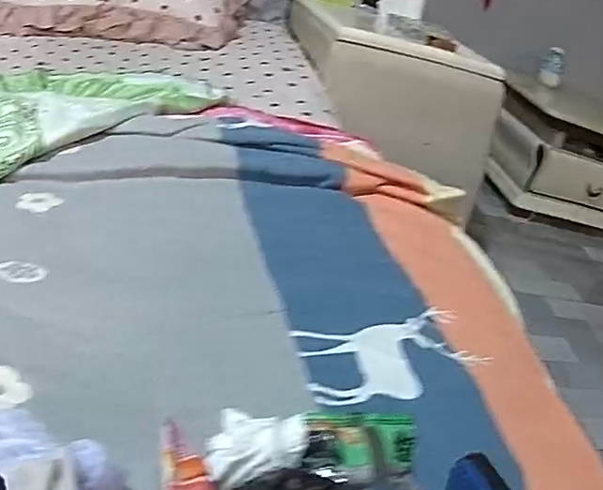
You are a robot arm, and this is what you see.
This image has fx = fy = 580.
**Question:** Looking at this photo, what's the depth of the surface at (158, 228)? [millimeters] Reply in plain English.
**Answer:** Roughly 561 mm from the viewpoint.

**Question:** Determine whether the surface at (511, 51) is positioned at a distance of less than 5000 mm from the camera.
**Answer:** yes

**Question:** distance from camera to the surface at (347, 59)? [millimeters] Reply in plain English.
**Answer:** Close to 1273 mm.

